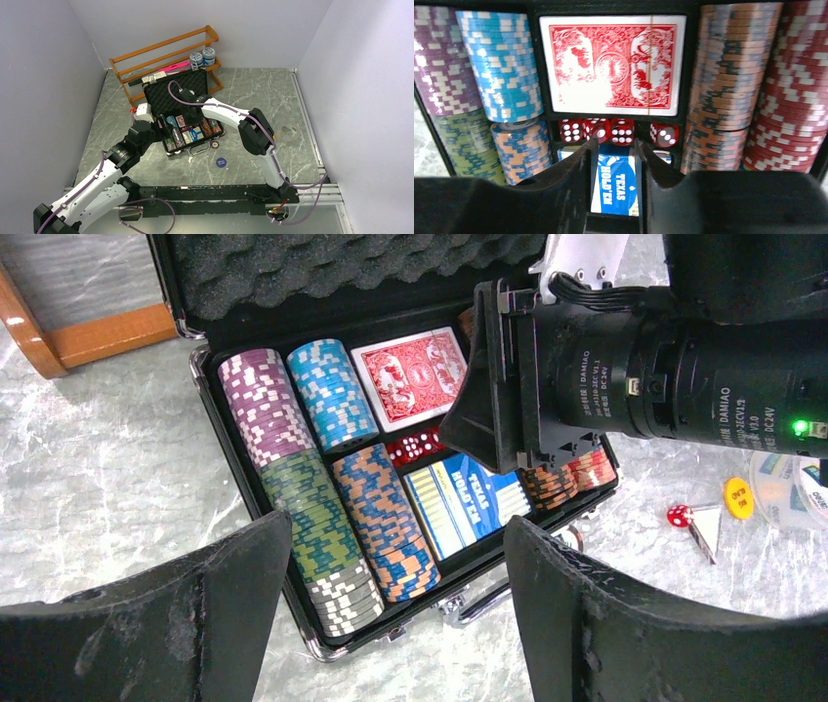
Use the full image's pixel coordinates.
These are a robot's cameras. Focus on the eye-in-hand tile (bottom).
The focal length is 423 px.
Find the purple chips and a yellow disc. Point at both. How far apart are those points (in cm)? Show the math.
Purple chips: at (258, 404), depth ≈ 24.7 cm
Yellow disc: at (739, 497), depth ≈ 49.2 cm
Difference across the image ≈ 48.1 cm
Depth difference = 49.2 - 24.7 = 24.5 cm
Total distance = √(difference across the image² + depth difference²) = √(48.1² + 24.5²) = 54.0 cm
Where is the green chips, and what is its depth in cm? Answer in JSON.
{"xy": [308, 512], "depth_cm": 24.7}
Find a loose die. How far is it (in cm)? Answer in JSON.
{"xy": [677, 514], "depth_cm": 43.6}
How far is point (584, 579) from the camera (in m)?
0.09
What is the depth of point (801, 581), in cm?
51.5
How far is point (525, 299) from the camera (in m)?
0.19
